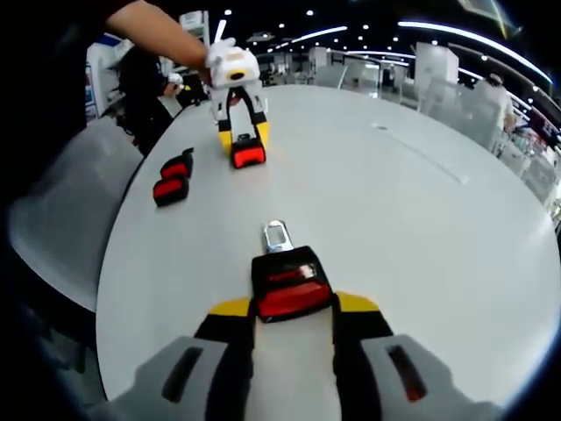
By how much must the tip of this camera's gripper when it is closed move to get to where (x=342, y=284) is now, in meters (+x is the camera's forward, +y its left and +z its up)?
(0.008, -0.039, 0.007)

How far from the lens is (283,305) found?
10.3 cm

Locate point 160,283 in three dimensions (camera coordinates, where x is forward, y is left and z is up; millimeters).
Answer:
(137, 120, -65)

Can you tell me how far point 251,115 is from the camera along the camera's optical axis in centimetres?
28.0

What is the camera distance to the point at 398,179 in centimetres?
23.3

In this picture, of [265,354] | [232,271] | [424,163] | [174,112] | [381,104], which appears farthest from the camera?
[174,112]

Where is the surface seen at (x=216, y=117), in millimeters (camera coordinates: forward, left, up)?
(260, 117, 160)

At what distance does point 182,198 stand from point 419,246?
0.28 meters

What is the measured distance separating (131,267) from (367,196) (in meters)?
0.29

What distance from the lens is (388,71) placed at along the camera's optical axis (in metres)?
3.69

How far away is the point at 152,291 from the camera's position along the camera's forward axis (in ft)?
0.43

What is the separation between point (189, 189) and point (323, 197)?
0.19 m

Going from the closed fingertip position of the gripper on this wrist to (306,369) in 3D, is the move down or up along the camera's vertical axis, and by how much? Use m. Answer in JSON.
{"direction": "down", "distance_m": 0.040}

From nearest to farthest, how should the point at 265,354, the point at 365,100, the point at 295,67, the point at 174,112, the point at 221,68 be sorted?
the point at 265,354 < the point at 221,68 < the point at 365,100 < the point at 174,112 < the point at 295,67

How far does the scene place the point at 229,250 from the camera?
0.536 feet

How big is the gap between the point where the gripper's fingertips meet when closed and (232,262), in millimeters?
62

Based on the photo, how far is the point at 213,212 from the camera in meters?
0.20

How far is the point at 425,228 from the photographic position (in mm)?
165

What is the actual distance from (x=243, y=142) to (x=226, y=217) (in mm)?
142

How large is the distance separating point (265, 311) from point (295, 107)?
2.137 feet

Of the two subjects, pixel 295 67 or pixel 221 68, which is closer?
pixel 221 68

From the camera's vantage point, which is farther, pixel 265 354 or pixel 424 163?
pixel 424 163

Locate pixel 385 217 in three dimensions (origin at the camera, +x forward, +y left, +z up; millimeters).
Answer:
(181, -106, -2)

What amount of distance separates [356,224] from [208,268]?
148 millimetres

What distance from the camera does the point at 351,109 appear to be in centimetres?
56.4

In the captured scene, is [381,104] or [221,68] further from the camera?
[381,104]

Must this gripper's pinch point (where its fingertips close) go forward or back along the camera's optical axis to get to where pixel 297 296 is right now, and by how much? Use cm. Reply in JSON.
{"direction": "back", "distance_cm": 2.1}
